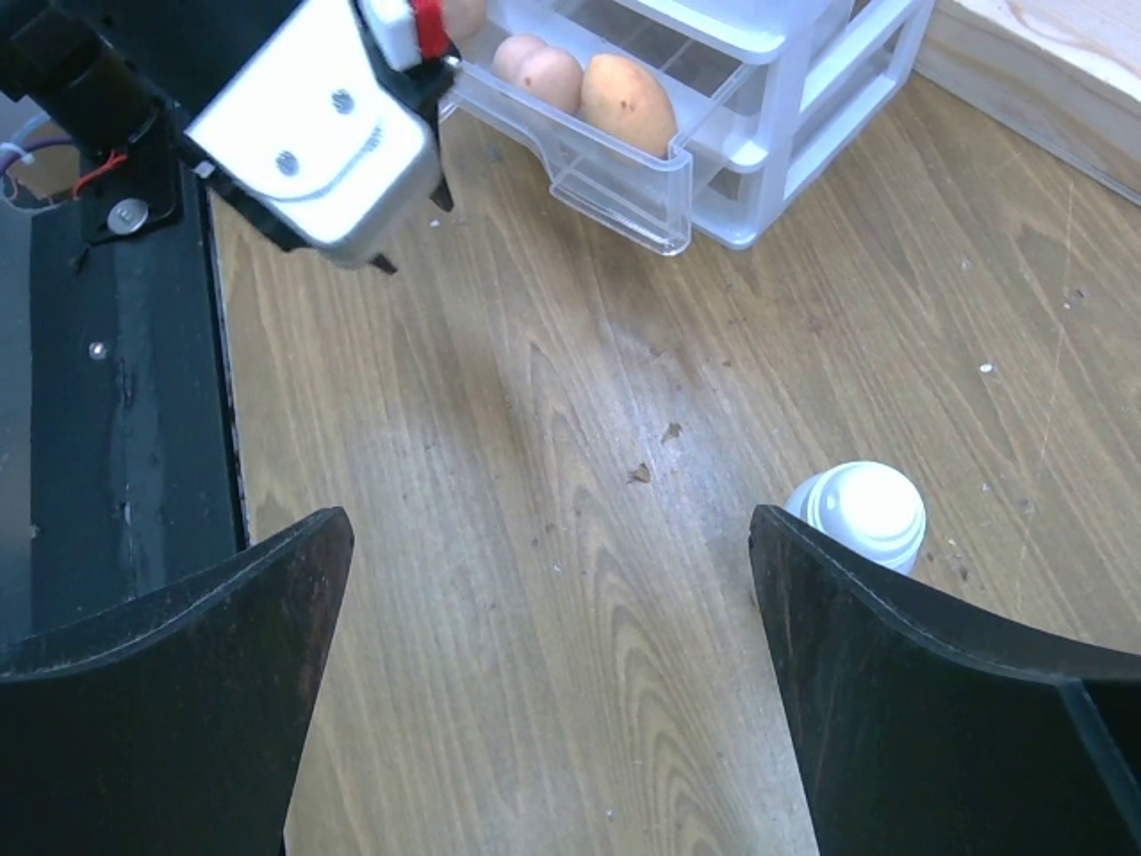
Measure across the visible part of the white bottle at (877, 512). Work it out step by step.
Actual size: about 3.4 cm
Edge pixels: (816, 477), (923, 538)
Apparent size = sqrt((923 - 816)^2 + (538 - 477)^2) = 123 px
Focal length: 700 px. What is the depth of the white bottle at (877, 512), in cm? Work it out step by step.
Depth = focal length * actual size / apparent size = 700 * 3.4 / 123 = 19.3 cm
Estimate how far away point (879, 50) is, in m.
0.37
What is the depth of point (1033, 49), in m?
0.37
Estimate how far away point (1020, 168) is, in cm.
39.9
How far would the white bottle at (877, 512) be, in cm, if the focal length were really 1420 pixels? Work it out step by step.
Depth = focal length * actual size / apparent size = 1420 * 3.4 / 123 = 39.3 cm
